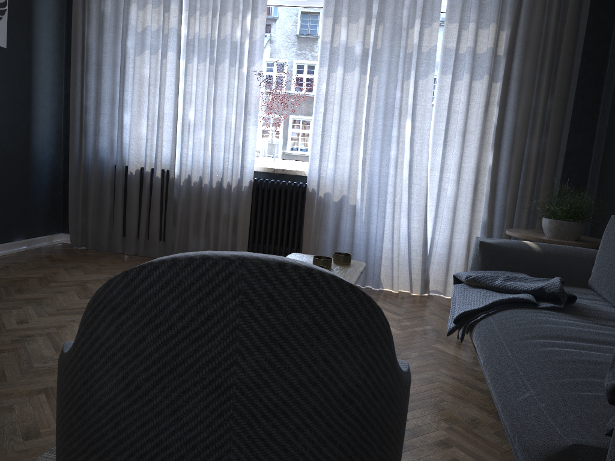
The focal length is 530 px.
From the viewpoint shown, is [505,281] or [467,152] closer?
[505,281]

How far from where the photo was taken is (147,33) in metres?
4.25

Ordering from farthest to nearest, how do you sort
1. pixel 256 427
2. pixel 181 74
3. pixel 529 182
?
pixel 181 74 → pixel 529 182 → pixel 256 427

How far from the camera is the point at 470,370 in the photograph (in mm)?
2559

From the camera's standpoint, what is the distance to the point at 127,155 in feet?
14.5

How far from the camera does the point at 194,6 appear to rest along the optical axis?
13.4 feet

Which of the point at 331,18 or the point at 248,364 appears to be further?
the point at 331,18

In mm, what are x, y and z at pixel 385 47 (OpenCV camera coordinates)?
(573, -1403, 3891)

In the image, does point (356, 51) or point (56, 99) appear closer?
point (356, 51)

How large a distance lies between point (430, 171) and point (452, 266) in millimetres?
718

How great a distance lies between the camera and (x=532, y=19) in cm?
368

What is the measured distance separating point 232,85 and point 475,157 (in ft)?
6.25

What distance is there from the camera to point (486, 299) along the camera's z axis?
231 centimetres

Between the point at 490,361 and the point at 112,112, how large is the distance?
12.1 feet

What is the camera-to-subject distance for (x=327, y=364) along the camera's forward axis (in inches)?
27.8

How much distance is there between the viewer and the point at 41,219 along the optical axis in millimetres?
4514

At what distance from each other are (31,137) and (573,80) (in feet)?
13.5

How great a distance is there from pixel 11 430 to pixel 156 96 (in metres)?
3.18

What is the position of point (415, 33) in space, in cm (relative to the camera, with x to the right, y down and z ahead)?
(78, -149, 385)

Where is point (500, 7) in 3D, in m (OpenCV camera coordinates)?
(1.34, -1.61, 3.69)

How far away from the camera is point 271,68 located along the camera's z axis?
446cm

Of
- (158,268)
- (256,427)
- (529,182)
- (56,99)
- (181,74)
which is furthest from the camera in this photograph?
(56,99)

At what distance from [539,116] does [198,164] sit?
256 centimetres
